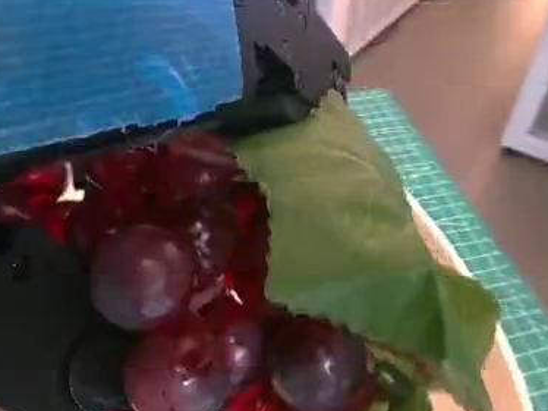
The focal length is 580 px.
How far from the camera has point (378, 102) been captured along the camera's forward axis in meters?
0.433

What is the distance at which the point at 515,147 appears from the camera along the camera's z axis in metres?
1.702

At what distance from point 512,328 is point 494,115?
1731 mm

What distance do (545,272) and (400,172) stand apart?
116.6 centimetres

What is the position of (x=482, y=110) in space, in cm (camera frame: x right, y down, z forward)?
(67.3, -30.3, 190.1)

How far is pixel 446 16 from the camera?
241.8cm

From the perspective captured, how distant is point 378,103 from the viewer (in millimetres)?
433

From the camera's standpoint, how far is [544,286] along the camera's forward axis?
134.5cm

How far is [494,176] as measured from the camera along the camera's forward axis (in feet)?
5.403

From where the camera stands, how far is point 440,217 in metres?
0.344

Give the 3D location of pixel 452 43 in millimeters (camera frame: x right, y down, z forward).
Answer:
(677, -616, 2250)

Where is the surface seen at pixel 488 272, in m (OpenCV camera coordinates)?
(0.115, 0.036, 0.313)

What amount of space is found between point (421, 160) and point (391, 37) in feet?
6.585

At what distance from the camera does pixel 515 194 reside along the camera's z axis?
1589 mm

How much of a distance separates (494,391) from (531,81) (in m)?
1.539

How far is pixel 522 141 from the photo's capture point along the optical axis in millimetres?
1679

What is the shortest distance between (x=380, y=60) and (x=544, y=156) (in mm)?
708
